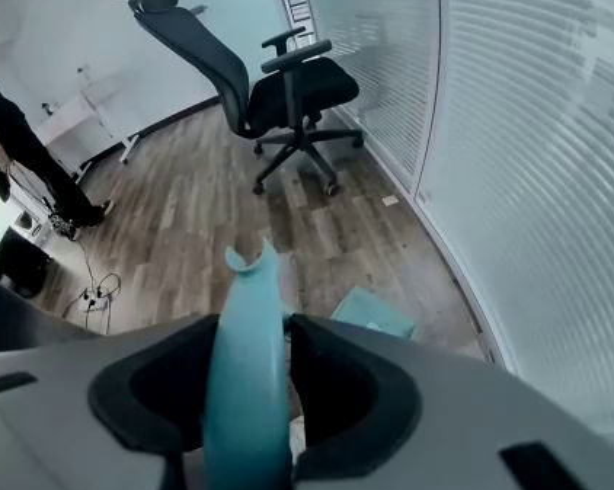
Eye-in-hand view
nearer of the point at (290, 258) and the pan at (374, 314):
pan at (374, 314)
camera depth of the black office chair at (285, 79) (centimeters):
61
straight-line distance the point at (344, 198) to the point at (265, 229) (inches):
16
